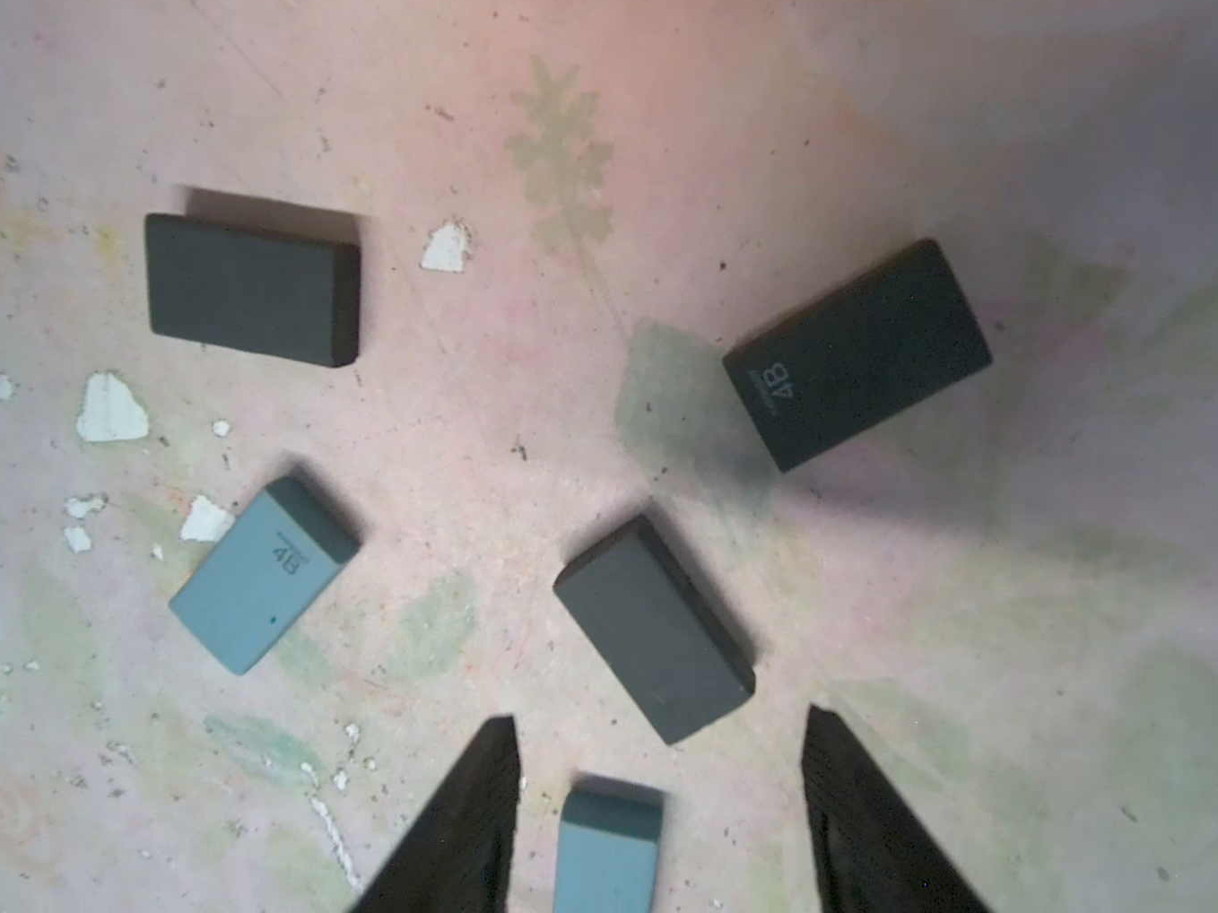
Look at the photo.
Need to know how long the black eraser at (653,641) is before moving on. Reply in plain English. I'd put the black eraser at (653,641) at 5 cm.
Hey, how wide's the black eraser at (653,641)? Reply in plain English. It measures about 3 cm.
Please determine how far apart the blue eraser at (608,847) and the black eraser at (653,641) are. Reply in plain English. About 5 cm.
